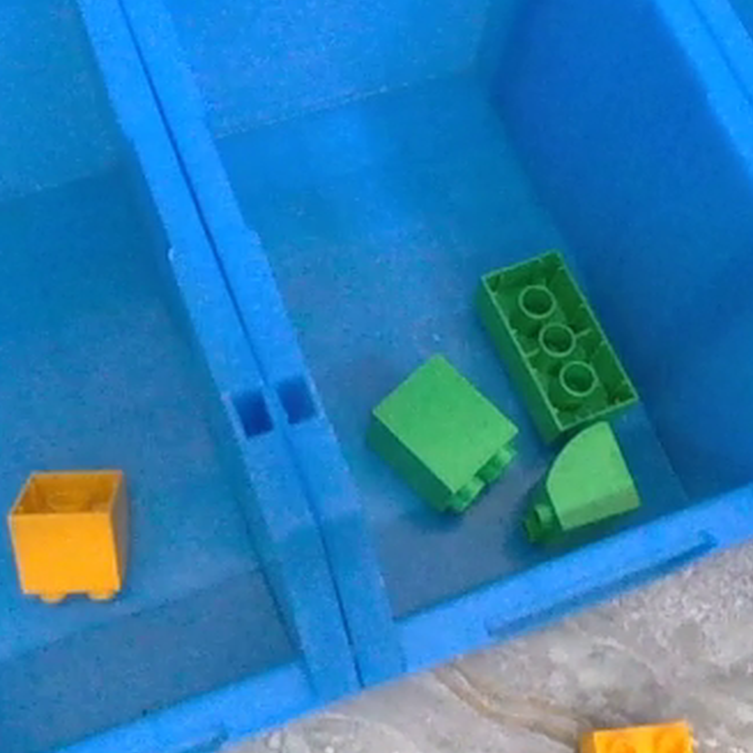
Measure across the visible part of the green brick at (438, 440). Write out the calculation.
True size ≈ 3.8 cm
Edges: (403, 476), (483, 396)
Size in pixels = √((483 - 403)² + (476 - 396)²) = 113 px
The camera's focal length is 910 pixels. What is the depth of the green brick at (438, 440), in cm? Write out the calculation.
Depth = focal length · true size / size in pixels = 910 · 3.8 / 113 = 30.6 cm
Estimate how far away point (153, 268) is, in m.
0.342
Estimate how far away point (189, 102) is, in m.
0.236
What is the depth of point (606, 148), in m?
0.302
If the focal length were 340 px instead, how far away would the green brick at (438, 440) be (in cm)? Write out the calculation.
Depth = focal length · true size / size in pixels = 340 · 3.8 / 113 = 11.4 cm
